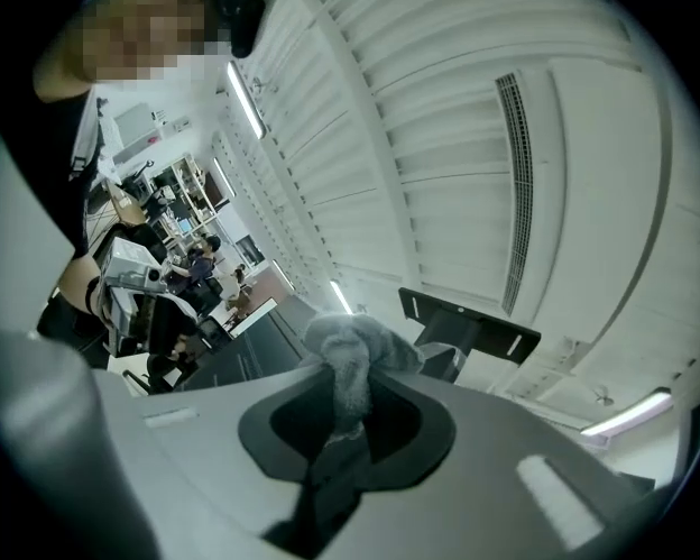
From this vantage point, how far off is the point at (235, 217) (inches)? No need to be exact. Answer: Roughly 169 in.
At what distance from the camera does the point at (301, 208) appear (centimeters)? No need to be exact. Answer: Roughly 252 cm.
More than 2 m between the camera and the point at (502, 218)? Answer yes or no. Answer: No.
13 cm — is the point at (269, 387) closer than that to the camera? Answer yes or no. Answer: Yes.
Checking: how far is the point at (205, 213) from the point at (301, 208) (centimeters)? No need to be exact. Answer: Roughly 351 cm.
